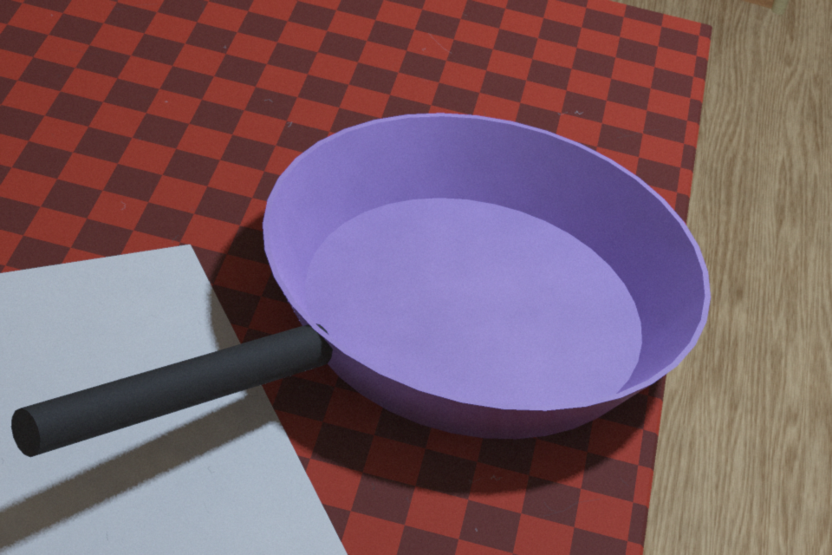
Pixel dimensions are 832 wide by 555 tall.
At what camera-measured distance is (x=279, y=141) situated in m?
1.079

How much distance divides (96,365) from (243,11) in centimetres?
34.7

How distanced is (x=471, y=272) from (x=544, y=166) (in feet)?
0.286

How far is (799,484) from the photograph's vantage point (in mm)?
1897

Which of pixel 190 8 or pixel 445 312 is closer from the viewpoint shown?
pixel 445 312

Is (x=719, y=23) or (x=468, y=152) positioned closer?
(x=468, y=152)

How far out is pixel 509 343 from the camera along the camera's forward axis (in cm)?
97.0

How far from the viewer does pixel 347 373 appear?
0.913m

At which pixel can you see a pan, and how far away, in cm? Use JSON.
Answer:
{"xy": [445, 286], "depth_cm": 99.8}

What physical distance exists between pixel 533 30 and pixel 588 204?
21.3 centimetres

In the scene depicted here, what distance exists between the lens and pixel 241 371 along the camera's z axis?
855 millimetres

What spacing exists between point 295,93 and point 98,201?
0.166m

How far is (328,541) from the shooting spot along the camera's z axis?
849 mm

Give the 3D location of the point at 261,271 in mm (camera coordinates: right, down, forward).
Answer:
(-84, -3, 988)

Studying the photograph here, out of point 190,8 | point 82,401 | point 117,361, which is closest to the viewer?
point 82,401

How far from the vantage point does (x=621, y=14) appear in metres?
1.253

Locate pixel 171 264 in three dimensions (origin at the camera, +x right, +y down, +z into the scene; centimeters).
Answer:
(-13.2, -0.7, 97.8)

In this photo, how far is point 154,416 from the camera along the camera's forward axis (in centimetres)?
82.5
